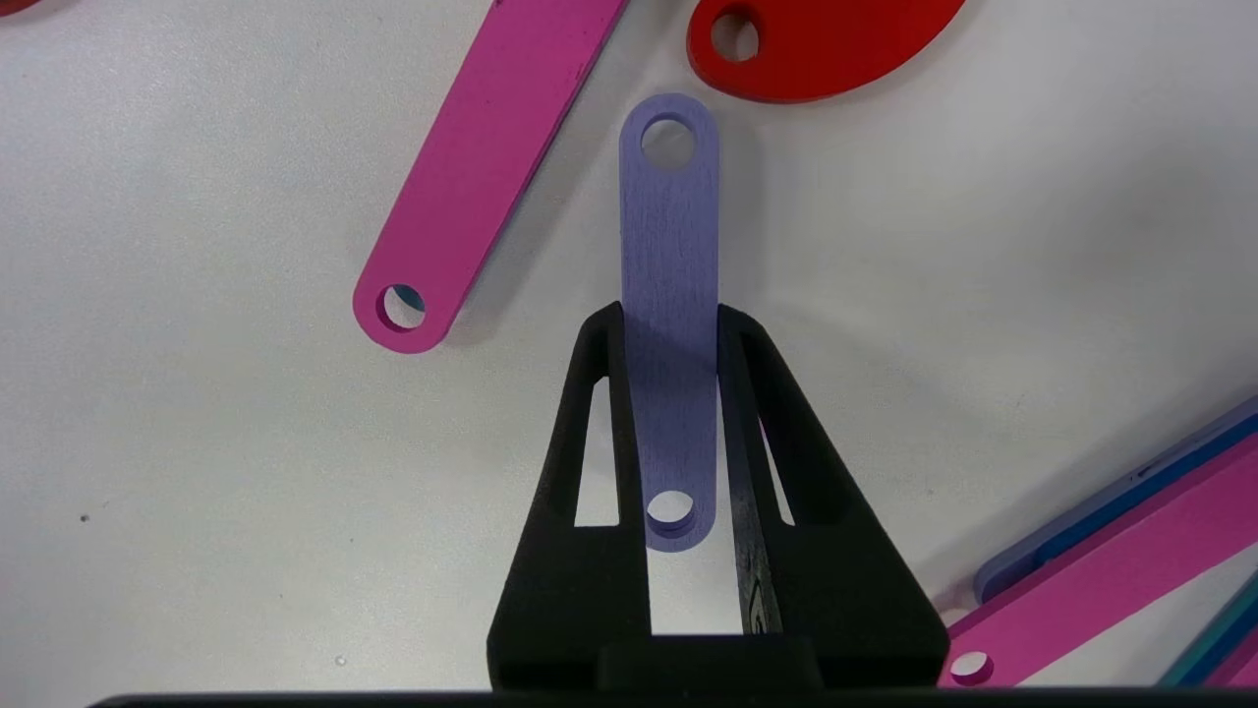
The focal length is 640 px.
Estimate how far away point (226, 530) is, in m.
0.150
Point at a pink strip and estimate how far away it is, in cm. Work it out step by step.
Position in the image: (543, 35)
Edge pixels: (429, 132), (526, 185)
Span in pixels = √((526 − 429)² + (185 − 132)²) = 111 px
True span ≈ 2.1 cm
Distance from the camera = focal length × true span ÷ span in pixels = 640 × 2.1 ÷ 111 = 12.1 cm
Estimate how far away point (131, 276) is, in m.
0.135
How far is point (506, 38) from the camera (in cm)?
11.5
